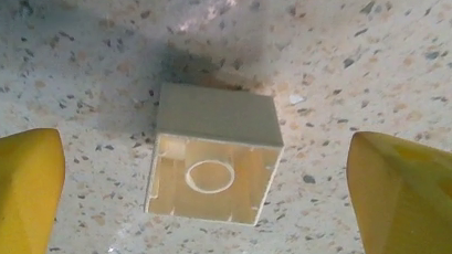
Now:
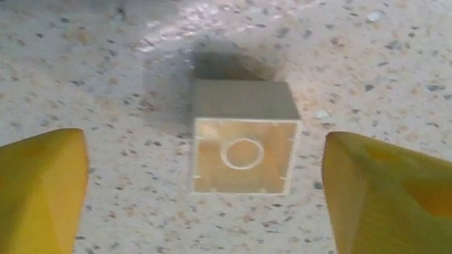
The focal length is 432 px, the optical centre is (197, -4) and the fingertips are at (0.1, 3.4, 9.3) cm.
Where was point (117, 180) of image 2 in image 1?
[75, 188]
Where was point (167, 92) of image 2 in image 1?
[105, 89]
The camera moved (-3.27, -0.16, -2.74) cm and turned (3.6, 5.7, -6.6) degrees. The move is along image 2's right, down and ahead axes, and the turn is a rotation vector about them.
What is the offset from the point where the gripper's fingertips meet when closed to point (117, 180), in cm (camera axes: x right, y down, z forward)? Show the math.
Same point in image 1: (75, 188)
Lens distortion: small
Without the rotation = (75, 188) rotated by (-3.6, -5.7, 6.6) degrees = (-2, 210)
Shift in x = -2 - 117 = -119 px
Pixels from centre = -2 - 197 = -199 px
Depth = (focal length · move right - pixels from centre · move ahead) / shift = (432 · (-3.27) - (-199) · (-2.74)) / (-119) = (-1412.64 - 545.26) / (-119) = -1957.9 / (-119) = 16.5 cm
Right of the camera = (x - centre x) · depth / focal length = (117 - 197) · 16.5 / 432 = -3.1 cm
Down from the camera = (y - centre y) · depth / focal length = (180 - (-4)) · 16.5 / 432 = 7.0 cm
Offset = (right, down, depth) - fingertips = (-3.1, 7.0, 16.5) - (0.1, 3.4, 9.3) = (-3.2, 3.6, 7.2) cm
Between the fingers? no
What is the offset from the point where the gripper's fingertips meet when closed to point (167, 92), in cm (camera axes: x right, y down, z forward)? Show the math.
Same point in image 1: (105, 89)
Lens distortion: small
Without the rotation = (105, 89) rotated by (-3.6, -5.7, 6.6) degrees = (45, 107)
Shift in x = 45 - 167 = -122 px
Pixels from centre = 45 - 197 = -152 px
Depth = (focal length · move right - pixels from centre · move ahead) / shift = (432 · (-3.27) - (-152) · (-2.74)) / (-122) = (-1412.64 - 416.48) / (-122) = -1829.12 / (-122) = 15.0 cm
Right of the camera = (x - centre x) · depth / focal length = (167 - 197) · 15.0 / 432 = -1.0 cm
Down from the camera = (y - centre y) · depth / focal length = (92 - (-4)) · 15.0 / 432 = 3.3 cm
Offset = (right, down, depth) - fingertips = (-1.0, 3.3, 15.0) - (0.1, 3.4, 9.3) = (-1.1, -0.1, 5.7) cm
Between the fingers? no
